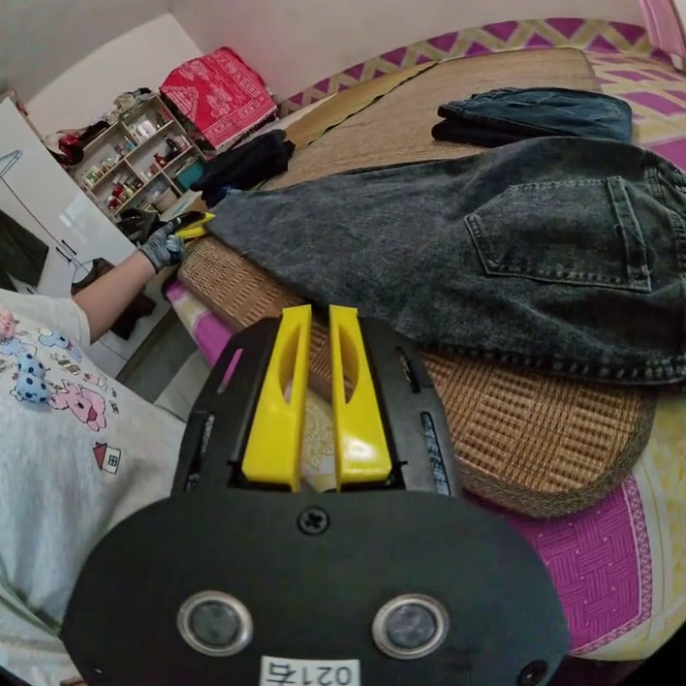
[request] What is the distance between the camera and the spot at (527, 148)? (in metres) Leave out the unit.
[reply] 0.224
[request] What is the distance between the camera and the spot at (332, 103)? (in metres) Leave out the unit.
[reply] 1.251
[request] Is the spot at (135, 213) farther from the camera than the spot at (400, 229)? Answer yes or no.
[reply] yes
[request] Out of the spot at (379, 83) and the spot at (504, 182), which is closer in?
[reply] spot at (504, 182)
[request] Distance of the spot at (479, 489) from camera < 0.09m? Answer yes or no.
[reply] no
